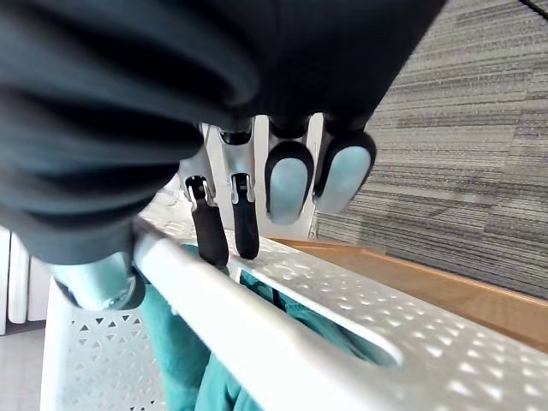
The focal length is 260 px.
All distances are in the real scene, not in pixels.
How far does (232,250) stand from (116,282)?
0.184ft

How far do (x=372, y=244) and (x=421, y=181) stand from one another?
0.601ft

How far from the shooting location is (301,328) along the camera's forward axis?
6.3 cm

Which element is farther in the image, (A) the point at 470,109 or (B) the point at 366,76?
(A) the point at 470,109

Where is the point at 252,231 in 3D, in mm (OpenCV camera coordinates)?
(-7, 8, 129)

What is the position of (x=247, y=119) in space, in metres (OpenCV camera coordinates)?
(-0.006, -0.027, 0.072)

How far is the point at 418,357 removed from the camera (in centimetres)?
7.3

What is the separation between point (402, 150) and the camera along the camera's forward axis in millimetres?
615

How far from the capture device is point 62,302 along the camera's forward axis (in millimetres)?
177

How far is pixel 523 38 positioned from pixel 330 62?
691mm

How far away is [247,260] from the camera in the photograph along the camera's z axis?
0.137 m

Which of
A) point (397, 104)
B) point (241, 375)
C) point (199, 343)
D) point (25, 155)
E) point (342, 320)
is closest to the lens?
point (25, 155)

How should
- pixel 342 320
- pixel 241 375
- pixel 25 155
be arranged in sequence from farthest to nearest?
pixel 342 320
pixel 241 375
pixel 25 155

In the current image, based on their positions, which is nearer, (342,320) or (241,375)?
(241,375)

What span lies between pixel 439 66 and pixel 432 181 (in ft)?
0.852

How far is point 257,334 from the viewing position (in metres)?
0.064

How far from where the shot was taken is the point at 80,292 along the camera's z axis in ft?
0.326

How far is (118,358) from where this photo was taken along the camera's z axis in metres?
0.203

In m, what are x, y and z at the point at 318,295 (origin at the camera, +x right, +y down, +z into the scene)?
(0.022, 0.034, 0.110)

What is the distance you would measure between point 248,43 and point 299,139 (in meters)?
0.056

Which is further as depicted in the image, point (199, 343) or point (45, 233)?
point (199, 343)

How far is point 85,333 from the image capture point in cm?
18.8
